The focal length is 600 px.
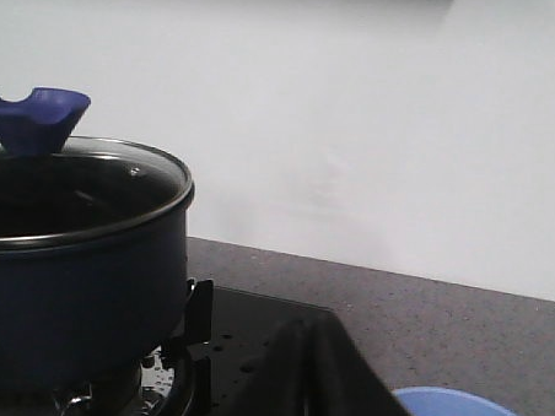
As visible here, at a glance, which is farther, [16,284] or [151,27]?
[151,27]

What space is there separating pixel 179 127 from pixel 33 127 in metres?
0.29

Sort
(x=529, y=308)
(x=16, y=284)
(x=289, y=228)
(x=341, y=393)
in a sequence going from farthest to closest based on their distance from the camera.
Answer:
(x=289, y=228), (x=529, y=308), (x=16, y=284), (x=341, y=393)

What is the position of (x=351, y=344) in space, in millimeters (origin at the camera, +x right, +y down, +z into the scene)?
(13, 23, 104)

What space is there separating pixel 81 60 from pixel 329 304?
1.136 ft

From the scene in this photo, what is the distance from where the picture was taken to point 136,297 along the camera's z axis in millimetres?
324

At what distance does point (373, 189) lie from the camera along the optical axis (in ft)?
1.89

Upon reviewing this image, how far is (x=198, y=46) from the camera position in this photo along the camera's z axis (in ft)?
1.89

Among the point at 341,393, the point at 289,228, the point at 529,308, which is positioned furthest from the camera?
the point at 289,228

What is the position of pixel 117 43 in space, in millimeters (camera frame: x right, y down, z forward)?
(-156, -161, 600)

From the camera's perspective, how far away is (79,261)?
294 mm

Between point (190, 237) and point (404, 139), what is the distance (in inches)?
9.84

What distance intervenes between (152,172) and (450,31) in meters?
0.29

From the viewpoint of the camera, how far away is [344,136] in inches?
22.28

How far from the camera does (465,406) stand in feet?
0.89

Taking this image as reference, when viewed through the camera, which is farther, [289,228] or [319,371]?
[289,228]

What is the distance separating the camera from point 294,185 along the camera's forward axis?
59.8 cm

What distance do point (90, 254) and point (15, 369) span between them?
0.218 feet

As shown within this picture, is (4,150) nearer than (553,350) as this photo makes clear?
Yes

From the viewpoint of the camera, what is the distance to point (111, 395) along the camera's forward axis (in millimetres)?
370

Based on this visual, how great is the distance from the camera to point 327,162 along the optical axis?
0.58 meters

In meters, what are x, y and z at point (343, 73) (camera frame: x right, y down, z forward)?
(0.060, -0.123, 0.546)
